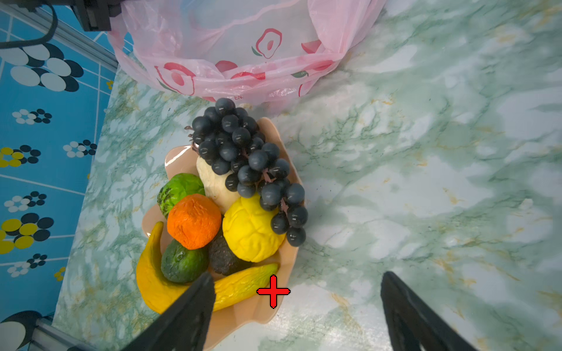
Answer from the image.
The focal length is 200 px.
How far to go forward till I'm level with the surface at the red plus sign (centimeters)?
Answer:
around 6 cm
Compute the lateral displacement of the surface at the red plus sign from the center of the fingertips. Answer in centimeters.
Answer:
2 cm to the left
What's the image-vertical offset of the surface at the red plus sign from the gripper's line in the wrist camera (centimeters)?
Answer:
9 cm down
